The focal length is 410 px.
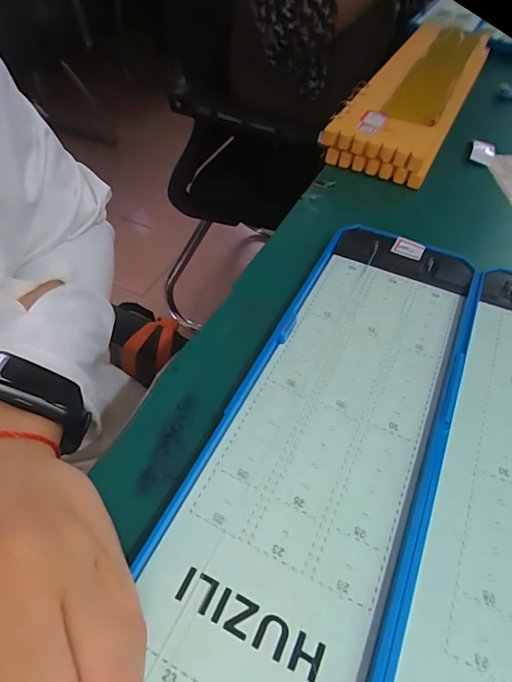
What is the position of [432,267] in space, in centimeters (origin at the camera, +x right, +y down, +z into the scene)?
(10.7, -4.5, 25.1)

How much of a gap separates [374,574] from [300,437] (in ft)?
0.191

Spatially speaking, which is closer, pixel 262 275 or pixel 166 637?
pixel 166 637

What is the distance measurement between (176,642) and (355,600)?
6.2 cm

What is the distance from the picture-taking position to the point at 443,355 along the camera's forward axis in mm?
214

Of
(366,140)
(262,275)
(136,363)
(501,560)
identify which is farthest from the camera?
(136,363)

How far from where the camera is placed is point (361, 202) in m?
0.316

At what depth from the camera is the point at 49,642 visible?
102 millimetres

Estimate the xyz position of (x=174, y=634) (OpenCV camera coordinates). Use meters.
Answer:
(-0.027, 0.098, 0.138)

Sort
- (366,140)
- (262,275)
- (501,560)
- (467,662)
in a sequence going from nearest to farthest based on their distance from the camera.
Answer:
(467,662) → (501,560) → (262,275) → (366,140)

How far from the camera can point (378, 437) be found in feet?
0.607

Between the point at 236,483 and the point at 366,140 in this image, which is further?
the point at 366,140

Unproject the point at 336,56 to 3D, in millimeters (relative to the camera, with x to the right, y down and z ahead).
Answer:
(115, -409, 596)

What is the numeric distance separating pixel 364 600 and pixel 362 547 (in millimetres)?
17

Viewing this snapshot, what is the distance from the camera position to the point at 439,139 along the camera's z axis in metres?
0.343

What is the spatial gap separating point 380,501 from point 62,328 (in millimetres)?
191

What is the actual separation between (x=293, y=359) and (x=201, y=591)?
0.353ft

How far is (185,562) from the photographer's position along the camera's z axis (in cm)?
15.1

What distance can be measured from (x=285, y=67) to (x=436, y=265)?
539 millimetres

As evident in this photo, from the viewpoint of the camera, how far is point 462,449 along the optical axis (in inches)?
7.07

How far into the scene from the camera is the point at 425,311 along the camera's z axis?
0.231 m

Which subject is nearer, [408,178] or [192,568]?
[192,568]

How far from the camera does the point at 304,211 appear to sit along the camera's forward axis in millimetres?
297
